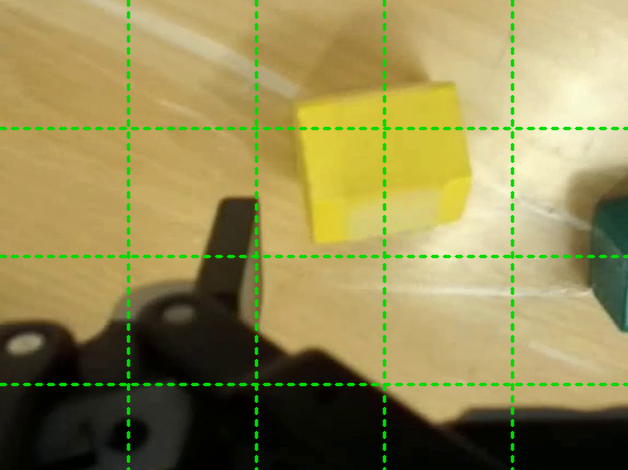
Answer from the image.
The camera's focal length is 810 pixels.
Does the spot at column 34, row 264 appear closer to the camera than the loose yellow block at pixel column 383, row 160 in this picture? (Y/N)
N
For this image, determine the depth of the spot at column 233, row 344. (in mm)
106 mm
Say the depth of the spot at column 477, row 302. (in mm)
261 mm
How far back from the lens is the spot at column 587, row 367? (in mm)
280 mm
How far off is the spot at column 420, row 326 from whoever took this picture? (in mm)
263 mm
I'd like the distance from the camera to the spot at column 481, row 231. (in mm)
247 mm
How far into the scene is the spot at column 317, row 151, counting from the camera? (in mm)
192 mm
